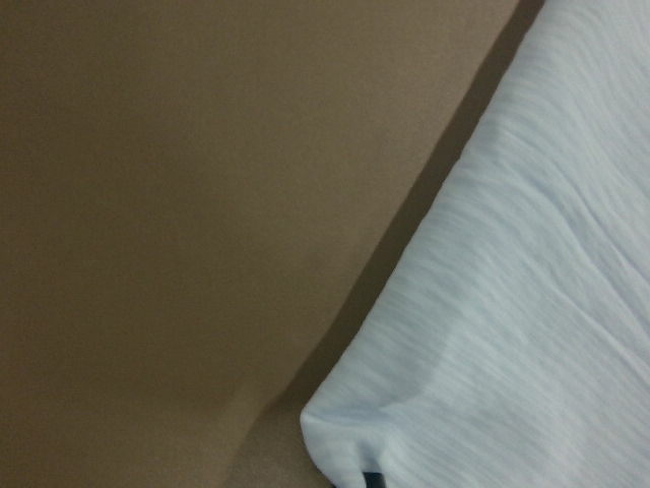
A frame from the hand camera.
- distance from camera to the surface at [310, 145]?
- ~15.5 cm
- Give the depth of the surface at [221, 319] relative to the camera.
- ~14.8 cm
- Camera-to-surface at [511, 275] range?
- ~17.4 cm
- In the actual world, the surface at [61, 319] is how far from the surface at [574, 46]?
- ~20.3 cm
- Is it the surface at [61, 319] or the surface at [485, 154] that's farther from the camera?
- the surface at [485, 154]
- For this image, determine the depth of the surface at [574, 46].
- ~18.1 cm
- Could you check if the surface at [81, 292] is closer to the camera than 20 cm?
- yes
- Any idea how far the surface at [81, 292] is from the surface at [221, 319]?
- ~4.1 cm
